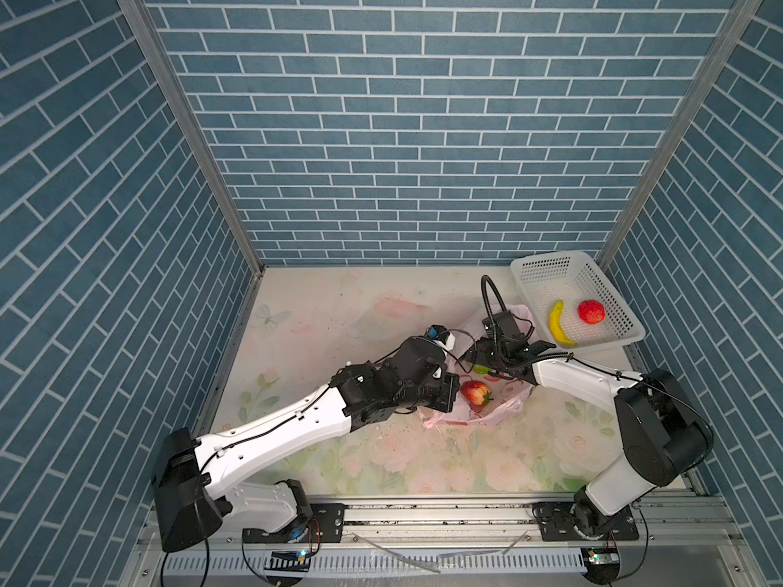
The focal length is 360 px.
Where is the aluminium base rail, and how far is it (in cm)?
(444, 522), 76.6 cm
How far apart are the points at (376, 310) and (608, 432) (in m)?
0.706
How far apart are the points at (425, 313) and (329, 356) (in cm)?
30.9
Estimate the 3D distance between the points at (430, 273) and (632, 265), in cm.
62.8
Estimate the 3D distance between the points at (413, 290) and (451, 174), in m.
0.378
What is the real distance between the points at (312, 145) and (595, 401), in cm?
87.5
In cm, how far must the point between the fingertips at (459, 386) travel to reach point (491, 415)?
9.0
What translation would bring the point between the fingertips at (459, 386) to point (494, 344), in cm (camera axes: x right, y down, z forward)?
7.2, -8.3, 0.9
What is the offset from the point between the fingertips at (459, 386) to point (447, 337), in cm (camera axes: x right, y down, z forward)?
-2.8, -10.3, -5.3
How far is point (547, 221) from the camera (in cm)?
114.1
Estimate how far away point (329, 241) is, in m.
1.199
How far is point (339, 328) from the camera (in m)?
1.086
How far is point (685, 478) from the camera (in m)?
0.833
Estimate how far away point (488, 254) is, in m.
1.248
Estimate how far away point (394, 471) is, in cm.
82.3
